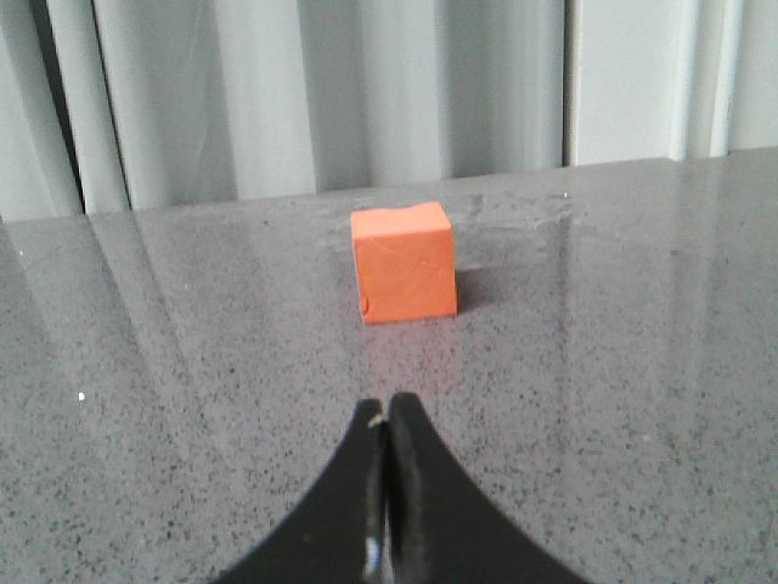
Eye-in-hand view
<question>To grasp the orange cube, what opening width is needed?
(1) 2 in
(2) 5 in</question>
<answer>(1) 2 in</answer>
